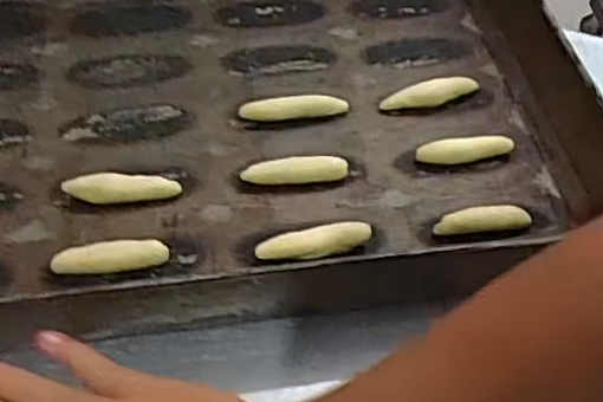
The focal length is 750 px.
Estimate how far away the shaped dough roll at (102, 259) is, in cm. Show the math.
Opposite edges: (49, 264), (170, 251)
Physical span ≈ 7.2 cm
Span in pixels = sqrt((170 - 49)^2 + (264 - 251)^2) = 122 px
Depth = focal length * physical span / span in pixels = 750 * 7.2 / 122 = 44.3 cm
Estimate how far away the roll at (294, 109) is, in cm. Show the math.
Opposite edges: (238, 112), (347, 102)
Physical span ≈ 8.0 cm
Span in pixels = sqrt((347 - 238)^2 + (112 - 102)^2) = 109 px
Depth = focal length * physical span / span in pixels = 750 * 8.0 / 109 = 55.0 cm
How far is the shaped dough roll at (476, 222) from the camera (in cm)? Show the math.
Opposite edges: (433, 226), (531, 217)
Physical span ≈ 6.4 cm
Span in pixels = sqrt((531 - 433)^2 + (226 - 217)^2) = 98 px
Depth = focal length * physical span / span in pixels = 750 * 6.4 / 98 = 49.0 cm
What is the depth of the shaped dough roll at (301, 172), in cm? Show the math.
Opposite edges: (238, 174), (349, 167)
Physical span ≈ 7.4 cm
Span in pixels = sqrt((349 - 238)^2 + (174 - 167)^2) = 111 px
Depth = focal length * physical span / span in pixels = 750 * 7.4 / 111 = 50.0 cm
